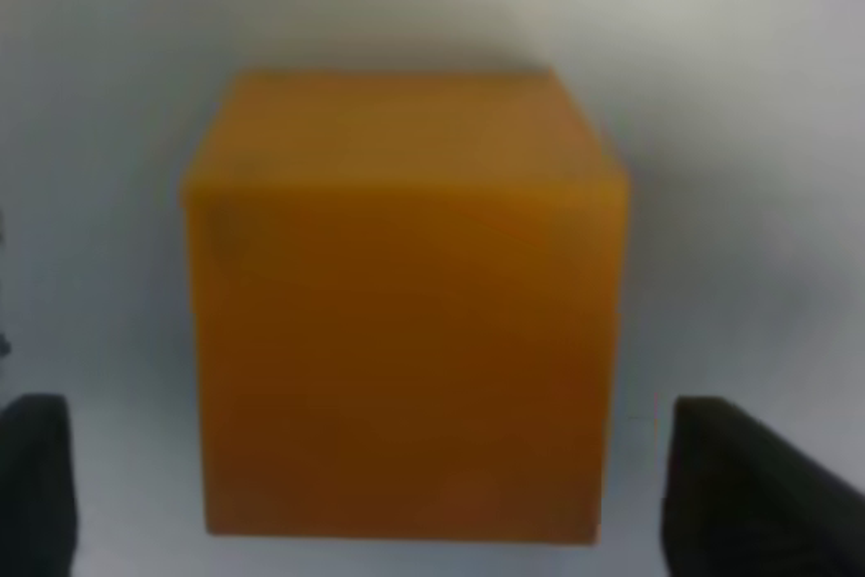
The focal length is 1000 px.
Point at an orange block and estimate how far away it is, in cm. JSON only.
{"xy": [406, 238], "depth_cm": 10.2}
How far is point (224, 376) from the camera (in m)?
0.11
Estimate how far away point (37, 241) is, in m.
0.15
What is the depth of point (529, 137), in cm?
11.4
